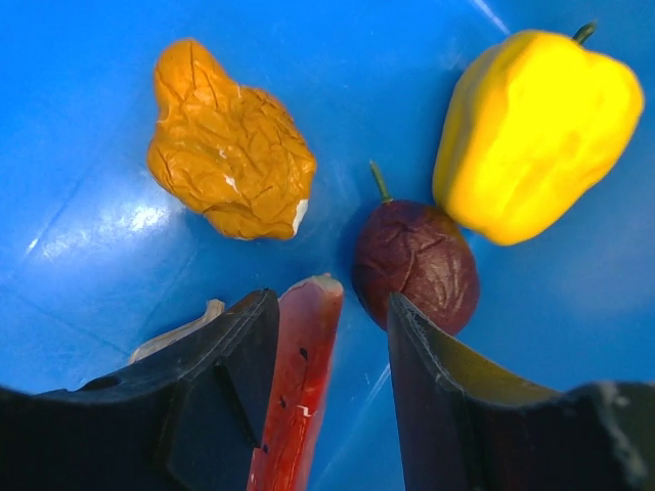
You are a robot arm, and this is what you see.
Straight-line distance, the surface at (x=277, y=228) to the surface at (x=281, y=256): 2.5 cm.
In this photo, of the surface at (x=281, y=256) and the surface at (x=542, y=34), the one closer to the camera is the surface at (x=542, y=34).
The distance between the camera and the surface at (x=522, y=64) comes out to 17.0 cm.
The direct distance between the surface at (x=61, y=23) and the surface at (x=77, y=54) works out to 1.3 cm.
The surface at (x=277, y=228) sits 19.2 cm from the camera.
